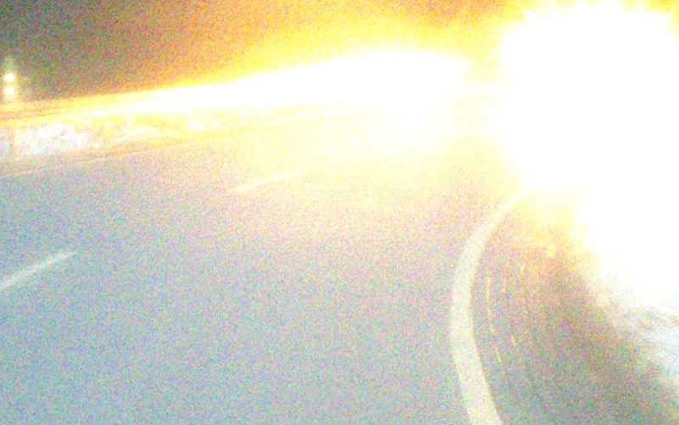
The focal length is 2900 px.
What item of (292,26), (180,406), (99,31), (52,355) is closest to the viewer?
(180,406)

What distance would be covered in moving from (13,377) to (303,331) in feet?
8.42

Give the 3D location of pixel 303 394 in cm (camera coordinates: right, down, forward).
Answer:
(-16, 81, 1298)

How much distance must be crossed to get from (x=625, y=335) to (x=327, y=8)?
46847 mm

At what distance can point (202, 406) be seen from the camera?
12.5 m

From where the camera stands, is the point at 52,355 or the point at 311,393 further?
the point at 52,355

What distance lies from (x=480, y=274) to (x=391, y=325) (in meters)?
3.26

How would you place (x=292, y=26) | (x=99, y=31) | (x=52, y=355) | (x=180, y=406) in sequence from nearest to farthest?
1. (x=180, y=406)
2. (x=52, y=355)
3. (x=99, y=31)
4. (x=292, y=26)

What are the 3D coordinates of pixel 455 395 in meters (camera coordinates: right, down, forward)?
(0.52, 0.81, 13.06)

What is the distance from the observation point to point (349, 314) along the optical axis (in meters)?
16.3

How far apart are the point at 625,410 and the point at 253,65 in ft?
148

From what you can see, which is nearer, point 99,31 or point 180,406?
point 180,406

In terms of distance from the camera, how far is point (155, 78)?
5034 centimetres

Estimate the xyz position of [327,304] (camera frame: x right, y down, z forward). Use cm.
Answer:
(-7, 54, 1748)

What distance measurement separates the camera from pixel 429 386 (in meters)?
12.9

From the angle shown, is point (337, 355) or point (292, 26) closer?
point (337, 355)

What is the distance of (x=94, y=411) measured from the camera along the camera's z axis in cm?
1222

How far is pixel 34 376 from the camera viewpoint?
44.3 ft

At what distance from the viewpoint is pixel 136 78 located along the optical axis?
5030 cm

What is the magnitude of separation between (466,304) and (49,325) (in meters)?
2.78

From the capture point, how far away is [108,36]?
50.6 m

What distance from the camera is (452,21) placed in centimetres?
7172

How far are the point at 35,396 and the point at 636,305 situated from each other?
14.5ft
